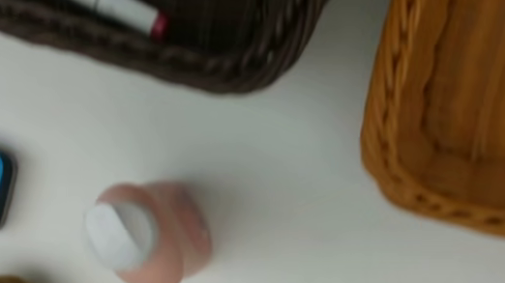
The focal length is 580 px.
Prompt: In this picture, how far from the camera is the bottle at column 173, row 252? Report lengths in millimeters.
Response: 252 millimeters.

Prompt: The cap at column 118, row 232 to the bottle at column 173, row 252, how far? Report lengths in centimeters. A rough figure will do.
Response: Approximately 3 centimeters.

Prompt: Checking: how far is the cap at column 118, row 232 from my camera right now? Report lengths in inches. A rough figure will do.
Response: Roughly 9 inches.

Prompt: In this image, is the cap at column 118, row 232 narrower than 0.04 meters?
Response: Yes

